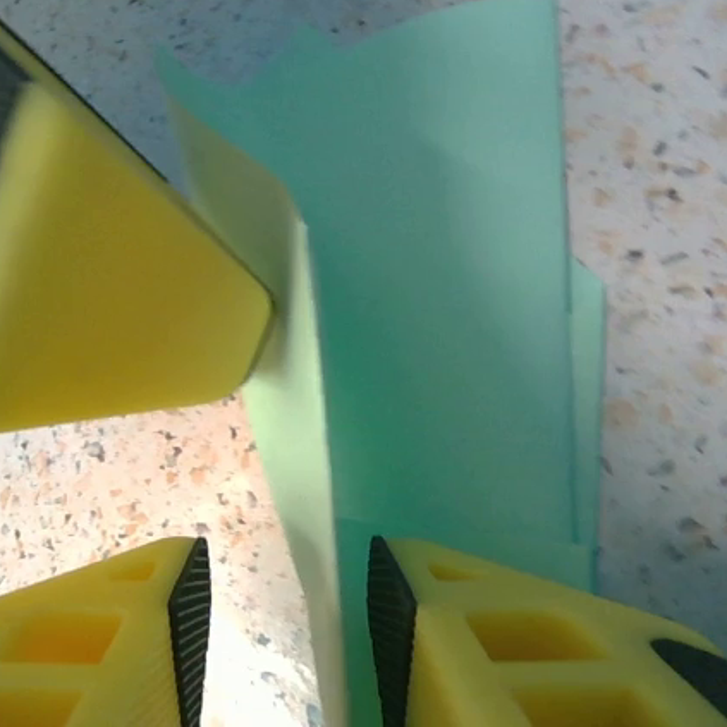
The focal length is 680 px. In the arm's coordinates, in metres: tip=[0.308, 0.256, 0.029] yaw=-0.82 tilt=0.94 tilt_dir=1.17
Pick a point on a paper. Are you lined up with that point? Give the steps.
Paper: at (416, 409)
Spot straight below the gripper: (345, 573)
Offset right in the picture ~ 0.013 m
Offset up in the picture ~ 0.026 m
Picture right, in the arm's axes = (cos(yaw), sin(yaw)) = (cos(-0.82), sin(-0.82)) = (0.682, -0.731)
Picture up, in the arm's axes = (-sin(yaw), cos(yaw)) = (0.731, 0.682)
Move = offset right * picture right + offset up * picture up = 0.013 * (0.682, -0.731) + 0.026 * (0.731, 0.682) = (0.028, 0.008) m
Target = tip + move = (0.308, 0.256) + (0.028, 0.008) = (0.336, 0.264) m
Distance to move = sqrt(0.028**2 + 0.008**2) = 0.029 m
Lined up (within 0.02 m)? 0.029 >= 0.02, so no
